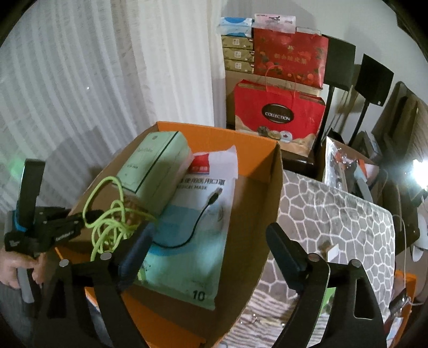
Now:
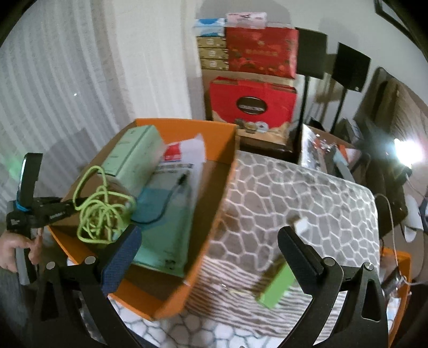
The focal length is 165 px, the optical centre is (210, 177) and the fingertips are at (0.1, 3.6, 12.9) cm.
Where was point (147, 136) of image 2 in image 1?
[173, 145]
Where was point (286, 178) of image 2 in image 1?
[318, 201]
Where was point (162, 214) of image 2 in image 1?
[190, 238]
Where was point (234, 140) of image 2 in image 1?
[274, 158]
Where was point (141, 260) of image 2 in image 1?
[167, 289]
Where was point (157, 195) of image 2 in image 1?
[183, 215]
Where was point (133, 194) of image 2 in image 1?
[155, 212]
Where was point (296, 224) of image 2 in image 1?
[328, 251]
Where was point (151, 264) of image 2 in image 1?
[178, 294]
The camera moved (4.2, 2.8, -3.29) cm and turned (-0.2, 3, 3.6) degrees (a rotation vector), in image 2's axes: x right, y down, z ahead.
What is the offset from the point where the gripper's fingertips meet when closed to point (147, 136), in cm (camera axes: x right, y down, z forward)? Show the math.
Match in image 1: (173, 145)
Lens distortion: too large to triangulate
Estimated depth ≈ 27.9 cm
Right of the camera ≈ -11.5 cm
Down from the camera ≈ -7.4 cm
From the fingertips = (right, down, depth) - fingertips = (-11.5, -7.4, 27.9) - (0.1, 3.6, 12.9) = (-11.6, -11.0, 15.0) cm
Would the fingertips close on that exact spot? no
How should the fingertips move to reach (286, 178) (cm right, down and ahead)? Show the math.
Match in image 1: (318, 201)
Lens distortion: too large to triangulate
Estimated depth ≈ 30.1 cm
Right of the camera ≈ 15.1 cm
Down from the camera ≈ 0.3 cm
From the fingertips = (right, down, depth) - fingertips = (15.1, 0.3, 30.1) - (0.1, 3.6, 12.9) = (15.0, -3.3, 17.2) cm
Would the fingertips close on that exact spot? no
